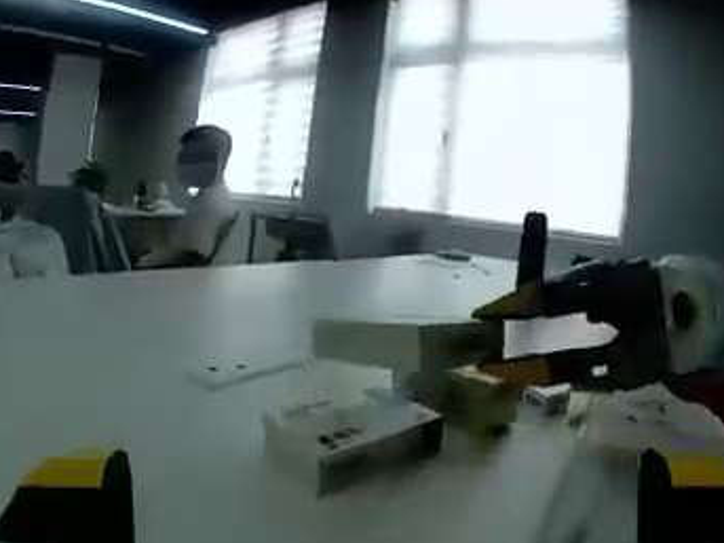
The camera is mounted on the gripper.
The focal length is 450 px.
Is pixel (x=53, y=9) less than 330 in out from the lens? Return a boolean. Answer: True
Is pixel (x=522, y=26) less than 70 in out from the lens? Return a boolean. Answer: False
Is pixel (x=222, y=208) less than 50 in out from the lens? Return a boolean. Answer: False
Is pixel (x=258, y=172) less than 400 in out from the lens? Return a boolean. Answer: True
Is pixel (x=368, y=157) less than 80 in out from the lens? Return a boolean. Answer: False
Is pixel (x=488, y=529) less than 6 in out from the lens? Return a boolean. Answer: False
